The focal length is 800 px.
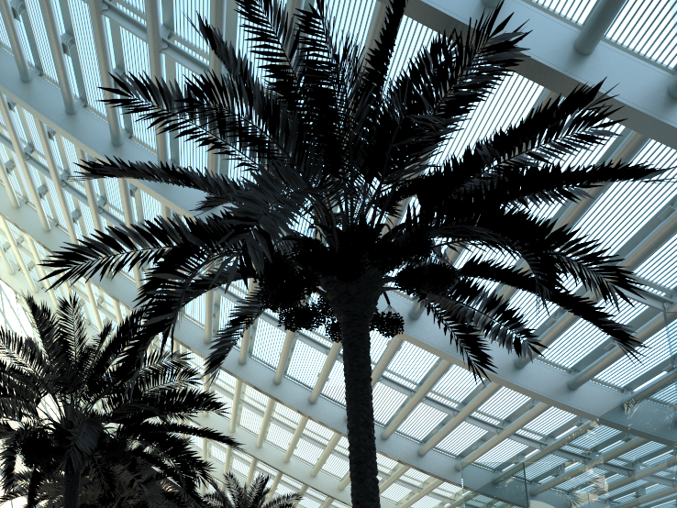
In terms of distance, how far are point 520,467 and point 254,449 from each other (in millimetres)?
18864

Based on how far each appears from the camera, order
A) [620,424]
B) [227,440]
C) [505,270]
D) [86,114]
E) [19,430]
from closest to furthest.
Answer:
[620,424] < [505,270] < [19,430] < [227,440] < [86,114]

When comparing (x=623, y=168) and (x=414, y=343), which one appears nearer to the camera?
(x=623, y=168)

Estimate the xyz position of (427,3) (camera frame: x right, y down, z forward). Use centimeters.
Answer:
(80, -223, 807)

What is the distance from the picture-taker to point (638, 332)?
11.4 metres

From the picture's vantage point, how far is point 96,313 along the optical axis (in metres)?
22.5

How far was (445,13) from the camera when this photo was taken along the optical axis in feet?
26.4

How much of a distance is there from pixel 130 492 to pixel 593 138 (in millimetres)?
12138

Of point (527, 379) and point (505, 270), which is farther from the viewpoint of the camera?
point (527, 379)

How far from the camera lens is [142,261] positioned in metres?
7.23

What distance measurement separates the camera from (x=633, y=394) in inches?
511

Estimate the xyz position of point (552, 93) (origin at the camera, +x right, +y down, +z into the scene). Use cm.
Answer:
(211, -153, 859)

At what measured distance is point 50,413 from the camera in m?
30.3

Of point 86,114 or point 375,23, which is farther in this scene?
point 86,114

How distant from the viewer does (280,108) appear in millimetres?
6444

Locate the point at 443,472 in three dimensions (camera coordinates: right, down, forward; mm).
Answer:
(2515, 5097, 18457)

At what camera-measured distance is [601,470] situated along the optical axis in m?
4.96

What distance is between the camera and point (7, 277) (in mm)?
25368

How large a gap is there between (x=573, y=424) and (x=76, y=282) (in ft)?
47.2

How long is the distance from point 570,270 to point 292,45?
3124 mm

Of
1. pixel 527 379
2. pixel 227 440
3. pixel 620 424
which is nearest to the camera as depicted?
pixel 620 424

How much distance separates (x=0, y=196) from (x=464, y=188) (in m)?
16.0

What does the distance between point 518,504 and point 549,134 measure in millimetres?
3180
